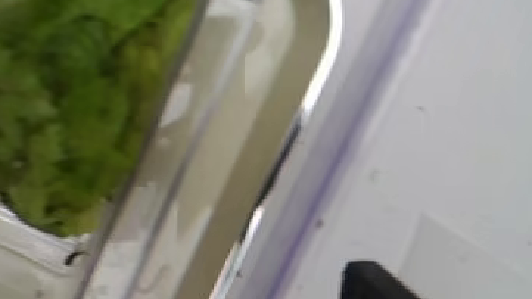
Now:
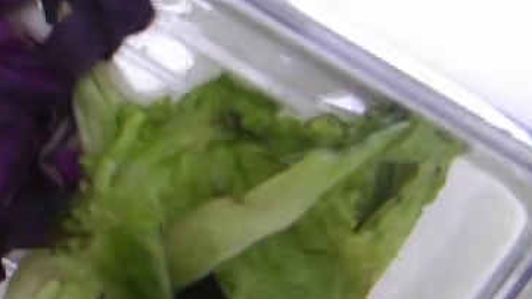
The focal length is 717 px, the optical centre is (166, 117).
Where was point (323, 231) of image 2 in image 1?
[105, 1]
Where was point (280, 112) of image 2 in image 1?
out of view
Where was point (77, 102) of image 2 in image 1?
out of view
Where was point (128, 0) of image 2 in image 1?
out of view
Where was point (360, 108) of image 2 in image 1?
out of view
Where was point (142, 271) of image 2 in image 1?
on the gripper
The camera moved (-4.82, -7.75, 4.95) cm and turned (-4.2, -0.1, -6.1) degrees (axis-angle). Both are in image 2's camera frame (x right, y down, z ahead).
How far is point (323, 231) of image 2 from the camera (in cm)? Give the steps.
In image 1: (105, 1)
Lens distortion: small
Without the rotation = (105, 1) rotated by (4.2, 0.1, 6.1) degrees = (121, -59)
Disparity in y = -59 − 231 = -290 px
Pixels from centre = -59 − 117 = -176 px
Depth = (focal length × move down − pixels from centre × move ahead) ÷ disparity = (717 × (-7.75) − (-176) × 4.95) ÷ (-290) = (-5556.75 − (-871.2)) ÷ (-290) = -4685.55 ÷ (-290) = 16.2 cm
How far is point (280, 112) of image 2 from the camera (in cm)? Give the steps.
In image 1: out of view, so can't triangulate
Depth ≈ 17.8 cm
